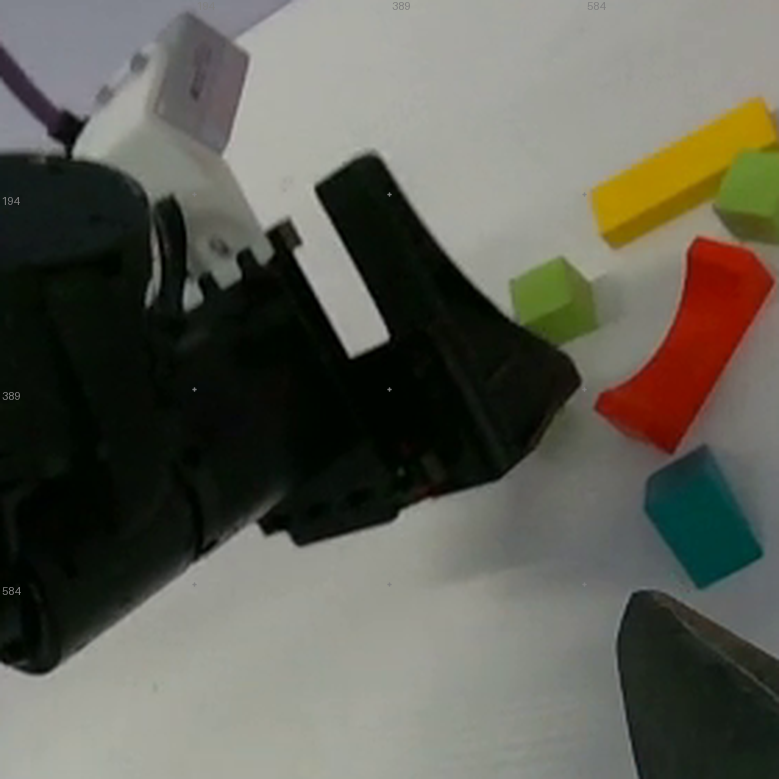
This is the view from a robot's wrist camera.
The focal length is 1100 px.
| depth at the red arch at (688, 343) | 39.8 cm |
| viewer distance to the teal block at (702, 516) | 36.8 cm |
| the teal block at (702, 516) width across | 2.7 cm |
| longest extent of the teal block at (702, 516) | 4.3 cm |
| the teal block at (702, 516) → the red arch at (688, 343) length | 6.9 cm |
